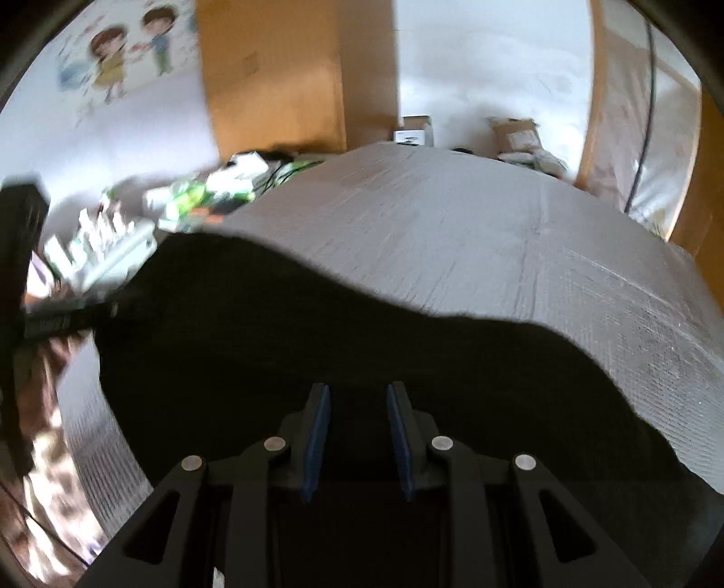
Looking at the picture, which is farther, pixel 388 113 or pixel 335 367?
pixel 388 113

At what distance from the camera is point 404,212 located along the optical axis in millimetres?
299

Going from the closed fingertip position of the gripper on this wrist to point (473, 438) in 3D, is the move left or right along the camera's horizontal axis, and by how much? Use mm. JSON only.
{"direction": "right", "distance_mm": 52}

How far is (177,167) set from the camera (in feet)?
3.47

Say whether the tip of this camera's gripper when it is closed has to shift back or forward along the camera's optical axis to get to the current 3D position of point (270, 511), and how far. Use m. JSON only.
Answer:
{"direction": "back", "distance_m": 0.078}

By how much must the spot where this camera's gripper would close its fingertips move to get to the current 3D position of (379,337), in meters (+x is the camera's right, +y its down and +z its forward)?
(0.011, -0.024, 0.028)

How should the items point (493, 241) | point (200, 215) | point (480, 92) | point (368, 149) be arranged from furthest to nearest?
1. point (480, 92)
2. point (200, 215)
3. point (368, 149)
4. point (493, 241)

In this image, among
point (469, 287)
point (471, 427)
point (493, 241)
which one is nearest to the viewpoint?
point (471, 427)

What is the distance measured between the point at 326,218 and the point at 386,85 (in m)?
1.20

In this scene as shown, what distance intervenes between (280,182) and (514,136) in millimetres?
1010

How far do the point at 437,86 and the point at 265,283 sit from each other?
1.45m

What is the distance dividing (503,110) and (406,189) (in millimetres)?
1165

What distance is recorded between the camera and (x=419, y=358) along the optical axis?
5.63 inches

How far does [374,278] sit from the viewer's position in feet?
0.74

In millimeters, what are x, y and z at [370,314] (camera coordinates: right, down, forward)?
(7, -1, 172)

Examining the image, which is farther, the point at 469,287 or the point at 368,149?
the point at 368,149

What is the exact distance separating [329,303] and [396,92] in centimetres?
146.4

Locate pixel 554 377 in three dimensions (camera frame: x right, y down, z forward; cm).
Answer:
(10.9, 3.4, 12.3)

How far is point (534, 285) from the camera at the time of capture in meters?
0.21

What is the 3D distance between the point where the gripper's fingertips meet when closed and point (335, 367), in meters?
0.02

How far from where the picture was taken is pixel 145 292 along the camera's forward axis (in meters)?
0.18

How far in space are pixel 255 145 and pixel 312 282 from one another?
1.27 m

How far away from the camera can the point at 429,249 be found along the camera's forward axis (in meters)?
0.25

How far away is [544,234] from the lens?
0.27 m

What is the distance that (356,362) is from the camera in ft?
0.48

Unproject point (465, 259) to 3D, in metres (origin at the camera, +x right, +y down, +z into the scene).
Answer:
(0.097, -0.051, 0.236)

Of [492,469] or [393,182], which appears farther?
[393,182]
